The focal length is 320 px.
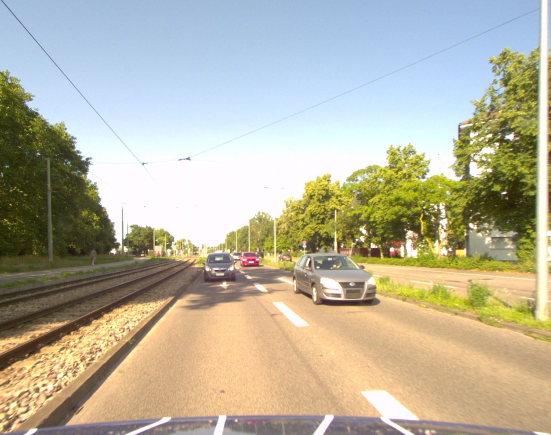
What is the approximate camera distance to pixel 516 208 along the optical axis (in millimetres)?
22211

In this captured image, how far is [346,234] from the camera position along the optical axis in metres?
67.2

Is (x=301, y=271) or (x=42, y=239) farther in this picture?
(x=42, y=239)

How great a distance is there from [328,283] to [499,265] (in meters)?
18.9

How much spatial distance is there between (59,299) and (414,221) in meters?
32.8

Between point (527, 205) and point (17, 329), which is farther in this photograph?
point (527, 205)

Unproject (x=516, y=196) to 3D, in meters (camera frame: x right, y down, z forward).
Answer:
(14.08, -1.02, 22.11)

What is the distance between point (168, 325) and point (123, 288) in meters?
7.72

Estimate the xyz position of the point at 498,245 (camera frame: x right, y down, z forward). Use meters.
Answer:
(20.81, 3.03, 34.38)

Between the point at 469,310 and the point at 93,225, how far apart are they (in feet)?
252

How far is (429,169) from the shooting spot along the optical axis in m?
34.3

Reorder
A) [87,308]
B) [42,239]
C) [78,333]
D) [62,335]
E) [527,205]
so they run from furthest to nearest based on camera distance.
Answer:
1. [42,239]
2. [527,205]
3. [87,308]
4. [78,333]
5. [62,335]

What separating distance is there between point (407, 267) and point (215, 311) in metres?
21.9

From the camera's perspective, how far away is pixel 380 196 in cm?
4147

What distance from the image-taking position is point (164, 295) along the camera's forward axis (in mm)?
10969

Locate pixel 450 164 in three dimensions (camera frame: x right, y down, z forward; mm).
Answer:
(10888, -3161, 23213)

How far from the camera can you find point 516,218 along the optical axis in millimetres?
22259

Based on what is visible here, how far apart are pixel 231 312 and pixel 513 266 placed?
70.1ft

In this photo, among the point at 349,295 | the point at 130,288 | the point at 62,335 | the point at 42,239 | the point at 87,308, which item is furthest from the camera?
the point at 42,239

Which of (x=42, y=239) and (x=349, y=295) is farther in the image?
(x=42, y=239)

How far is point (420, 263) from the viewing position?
3138 centimetres

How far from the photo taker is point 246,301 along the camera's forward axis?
987cm

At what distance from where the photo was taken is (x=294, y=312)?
7.94 metres
